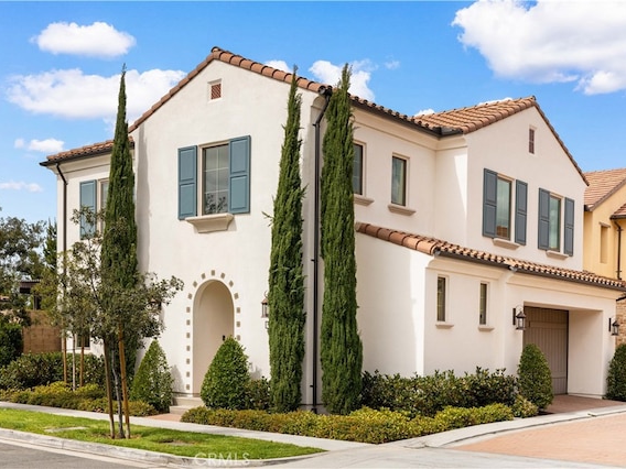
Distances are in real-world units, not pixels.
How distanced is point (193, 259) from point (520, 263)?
8069mm

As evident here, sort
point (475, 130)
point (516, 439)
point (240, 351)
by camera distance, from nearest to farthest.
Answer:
point (516, 439) → point (240, 351) → point (475, 130)

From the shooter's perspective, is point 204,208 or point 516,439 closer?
point 516,439

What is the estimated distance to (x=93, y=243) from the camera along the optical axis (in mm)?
15062

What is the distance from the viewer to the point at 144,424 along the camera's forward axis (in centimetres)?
1642

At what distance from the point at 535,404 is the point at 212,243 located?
8.34m

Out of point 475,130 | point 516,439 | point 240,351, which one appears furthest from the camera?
point 475,130

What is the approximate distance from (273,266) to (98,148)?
25.5 feet

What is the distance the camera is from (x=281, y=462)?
40.5 feet

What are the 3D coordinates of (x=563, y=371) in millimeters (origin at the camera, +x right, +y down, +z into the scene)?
(7425, 4063, 24281)

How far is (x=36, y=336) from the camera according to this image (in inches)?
959

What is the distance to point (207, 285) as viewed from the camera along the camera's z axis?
19156 millimetres

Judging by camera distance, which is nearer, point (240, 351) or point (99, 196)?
point (240, 351)

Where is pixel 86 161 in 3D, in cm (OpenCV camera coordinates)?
(-629, -204, 2277)

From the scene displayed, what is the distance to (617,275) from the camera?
30.5 metres

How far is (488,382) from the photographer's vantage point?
17969 millimetres

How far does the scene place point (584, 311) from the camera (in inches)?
946

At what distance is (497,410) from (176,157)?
9.40 metres

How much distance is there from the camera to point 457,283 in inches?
719

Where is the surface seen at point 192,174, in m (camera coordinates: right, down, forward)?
(-2.84, -1.41, 19.28)

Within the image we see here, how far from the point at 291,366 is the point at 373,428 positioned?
2.69 meters

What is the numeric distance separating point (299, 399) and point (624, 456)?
628 cm
